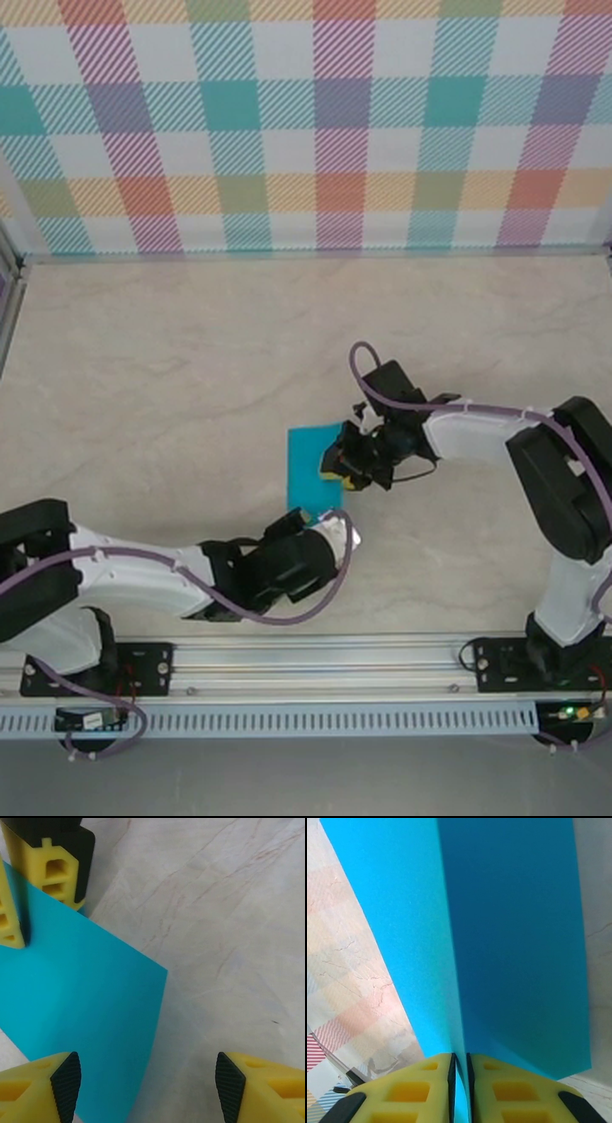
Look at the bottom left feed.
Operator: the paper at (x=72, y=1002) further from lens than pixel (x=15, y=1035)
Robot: nope
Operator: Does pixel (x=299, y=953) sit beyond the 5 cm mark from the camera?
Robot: yep
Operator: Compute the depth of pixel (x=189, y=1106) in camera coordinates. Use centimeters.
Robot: about 10.9 cm
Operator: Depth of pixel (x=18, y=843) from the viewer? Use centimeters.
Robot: about 10.7 cm
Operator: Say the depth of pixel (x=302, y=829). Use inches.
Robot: about 5.0 in
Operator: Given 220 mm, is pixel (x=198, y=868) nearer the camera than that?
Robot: yep
